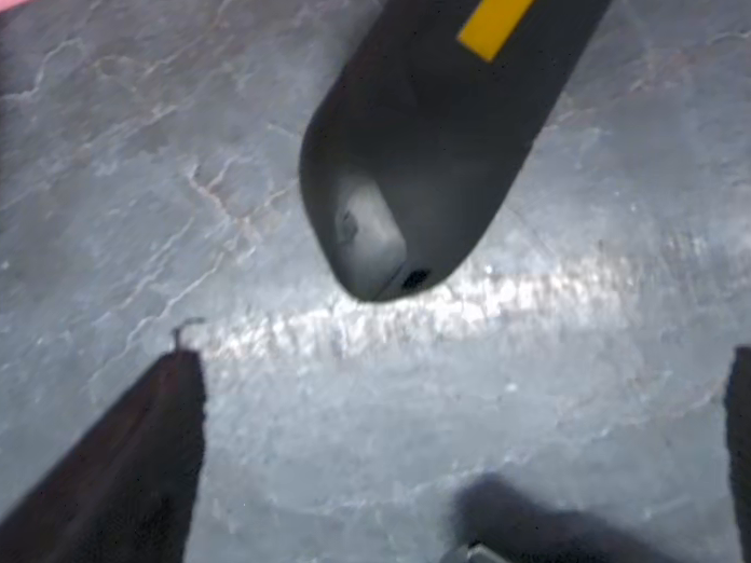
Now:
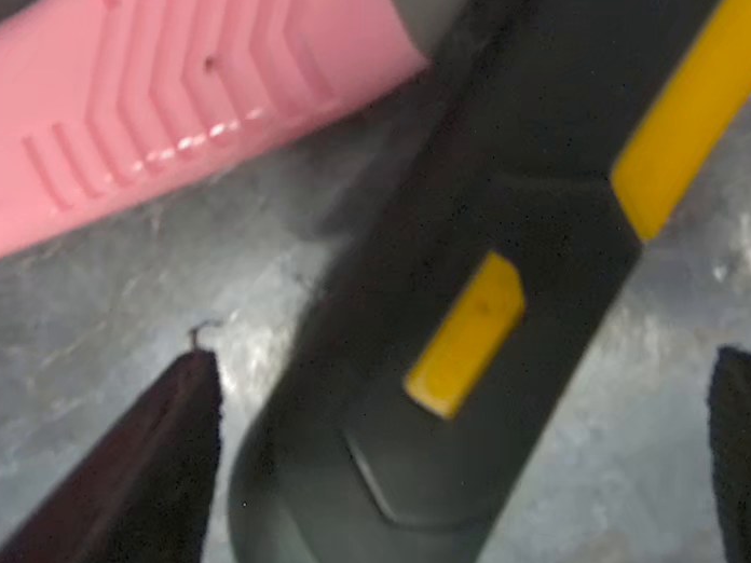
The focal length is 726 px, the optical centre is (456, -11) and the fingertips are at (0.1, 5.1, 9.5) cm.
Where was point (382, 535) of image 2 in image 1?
[427, 159]
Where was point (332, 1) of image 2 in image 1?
out of view
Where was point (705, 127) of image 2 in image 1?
out of view
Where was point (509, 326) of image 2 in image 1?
out of view
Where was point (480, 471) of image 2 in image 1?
[512, 109]
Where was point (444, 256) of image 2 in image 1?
out of view
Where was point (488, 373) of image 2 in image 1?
[524, 23]
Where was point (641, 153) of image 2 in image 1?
out of view
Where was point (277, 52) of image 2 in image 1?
out of view
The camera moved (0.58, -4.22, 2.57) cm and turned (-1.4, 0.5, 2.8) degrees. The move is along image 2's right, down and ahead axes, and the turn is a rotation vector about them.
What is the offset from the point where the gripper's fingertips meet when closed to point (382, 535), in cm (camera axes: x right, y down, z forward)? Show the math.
Same point in image 1: (427, 159)
Lens distortion: small
Corrected for the turn = (427, 159) rotated by (1.4, -0.5, -2.8) degrees = (429, 142)
Parallax in y = 142 - 535 = -393 px
Pixels from centre = 142 - (-11) = 153 px
Depth = (focal length · move down - pixels from centre · move ahead) / parallax = (726 · (-4.22) - 153 · 2.57) / (-393) = (-3063.72 - 393.21) / (-393) = -3456.93 / (-393) = 8.8 cm
Right of the camera ≈ -0.9 cm
Down from the camera ≈ 6.2 cm
From the fingertips = (right, down, depth) - fingertips = (-0.9, 6.2, 8.8) - (0.1, 5.1, 9.5) = (-1.0, 1.1, -0.7) cm
If I closed now, would that point be between the fingertips? yes
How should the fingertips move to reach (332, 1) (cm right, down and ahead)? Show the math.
Same point in image 1: out of view, so can't triangulate
Estimated depth ≈ 8.7 cm
Right of the camera = (x - centre x) · depth / focal length = (332 - 456) · 8.7 / 726 = -1.5 cm
Down from the camera = (y - centre y) · depth / focal length = (1 - (-11)) · 8.7 / 726 = 0.1 cm
From the fingertips = (right, down, depth) - fingertips = (-1.5, 0.1, 8.7) - (0.1, 5.1, 9.5) = (-1.6, -5.0, -0.8) cm
If I closed now, would that point be between the fingertips? no
